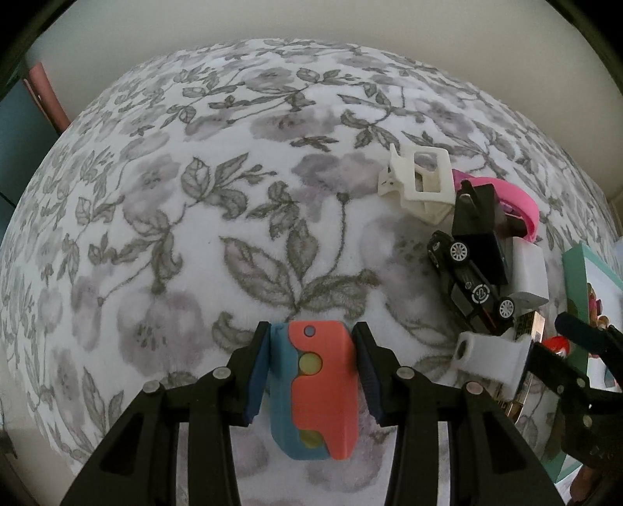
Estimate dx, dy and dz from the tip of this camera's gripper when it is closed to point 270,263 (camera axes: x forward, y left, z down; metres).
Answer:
(0.009, 0.024, -0.037)

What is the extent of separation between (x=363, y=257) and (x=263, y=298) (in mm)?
63

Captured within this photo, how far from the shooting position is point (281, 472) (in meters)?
0.10

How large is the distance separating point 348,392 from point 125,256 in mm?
175

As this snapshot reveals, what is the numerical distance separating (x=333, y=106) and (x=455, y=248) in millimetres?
176

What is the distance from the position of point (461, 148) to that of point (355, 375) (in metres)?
0.22

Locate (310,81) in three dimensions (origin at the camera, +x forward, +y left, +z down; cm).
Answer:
(21.5, 0.0, -21.4)

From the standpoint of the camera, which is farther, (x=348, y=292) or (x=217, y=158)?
(x=217, y=158)

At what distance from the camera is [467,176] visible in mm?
157

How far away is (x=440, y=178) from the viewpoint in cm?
13.1

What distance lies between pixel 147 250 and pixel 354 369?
0.505 feet

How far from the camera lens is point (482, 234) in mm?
99

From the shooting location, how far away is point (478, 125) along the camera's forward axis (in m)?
0.20

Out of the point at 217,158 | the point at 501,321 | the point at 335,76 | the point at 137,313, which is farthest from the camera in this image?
the point at 335,76

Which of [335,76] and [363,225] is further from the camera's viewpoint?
[335,76]

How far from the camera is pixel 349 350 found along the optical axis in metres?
0.10

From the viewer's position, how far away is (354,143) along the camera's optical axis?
0.17 metres

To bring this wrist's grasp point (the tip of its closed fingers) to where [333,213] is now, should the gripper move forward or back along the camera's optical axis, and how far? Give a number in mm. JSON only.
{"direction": "forward", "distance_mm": 21}

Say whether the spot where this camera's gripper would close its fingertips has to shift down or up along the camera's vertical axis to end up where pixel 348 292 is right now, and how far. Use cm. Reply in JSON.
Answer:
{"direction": "up", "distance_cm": 2.1}

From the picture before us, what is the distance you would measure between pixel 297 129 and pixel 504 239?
177 millimetres

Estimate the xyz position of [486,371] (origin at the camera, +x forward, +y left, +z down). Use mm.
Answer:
(83, -84, 49)

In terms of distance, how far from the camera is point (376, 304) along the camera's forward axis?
0.13 meters

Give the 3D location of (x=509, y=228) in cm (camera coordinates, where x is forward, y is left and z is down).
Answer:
(12.0, -13.6, -2.7)

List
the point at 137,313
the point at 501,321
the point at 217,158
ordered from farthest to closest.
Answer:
the point at 217,158 → the point at 137,313 → the point at 501,321

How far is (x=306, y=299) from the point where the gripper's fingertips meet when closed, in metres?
0.02

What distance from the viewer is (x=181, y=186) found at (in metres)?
0.16

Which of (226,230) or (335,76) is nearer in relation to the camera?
(226,230)
